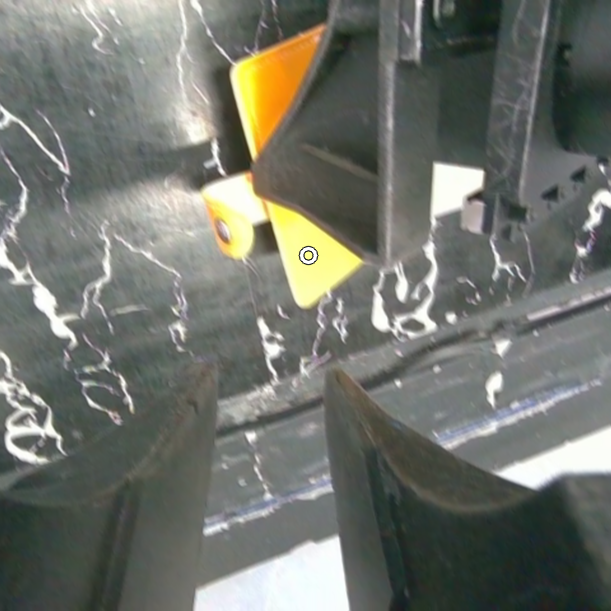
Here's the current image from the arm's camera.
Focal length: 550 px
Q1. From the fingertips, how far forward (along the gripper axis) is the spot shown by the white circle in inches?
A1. 3.2

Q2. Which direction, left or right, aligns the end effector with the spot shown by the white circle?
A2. right

